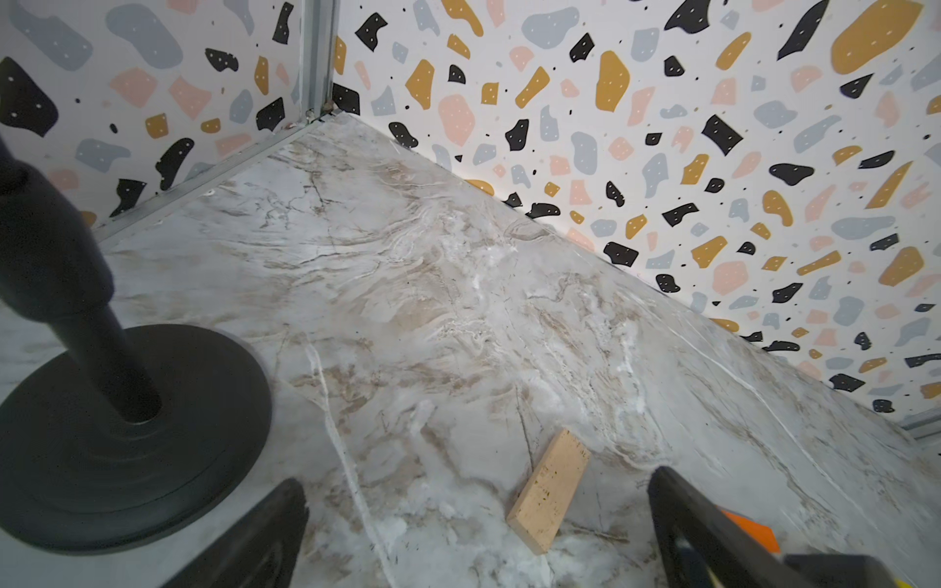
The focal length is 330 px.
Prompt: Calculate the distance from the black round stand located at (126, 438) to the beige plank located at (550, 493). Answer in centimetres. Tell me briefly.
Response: Best guess: 25.1cm.

